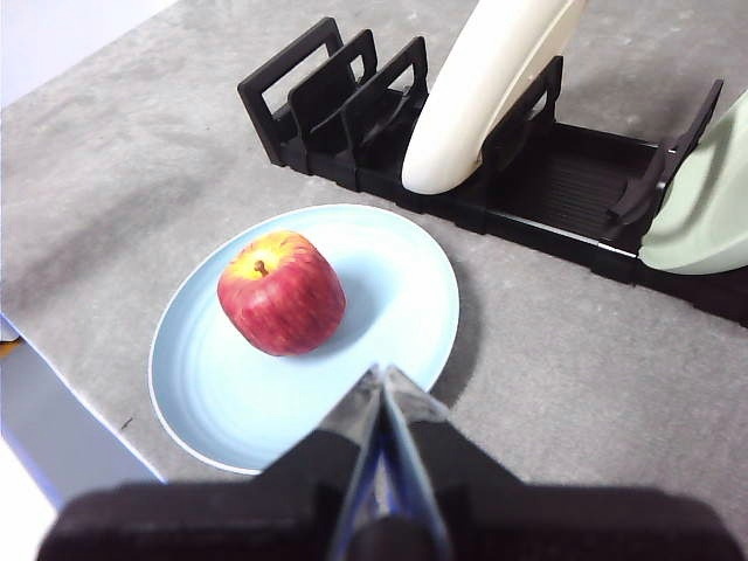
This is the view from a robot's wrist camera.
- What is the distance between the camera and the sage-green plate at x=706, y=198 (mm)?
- That's 337 millimeters.
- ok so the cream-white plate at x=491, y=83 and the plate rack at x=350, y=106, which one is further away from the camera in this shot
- The farther one is the plate rack.
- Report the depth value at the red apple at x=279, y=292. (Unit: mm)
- It's about 292 millimeters away.
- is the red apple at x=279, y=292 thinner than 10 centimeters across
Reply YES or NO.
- YES
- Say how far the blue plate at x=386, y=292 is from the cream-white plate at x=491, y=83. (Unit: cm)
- I get 15.0 centimeters.
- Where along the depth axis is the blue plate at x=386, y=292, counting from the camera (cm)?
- Somewhere near 35.5 centimeters.
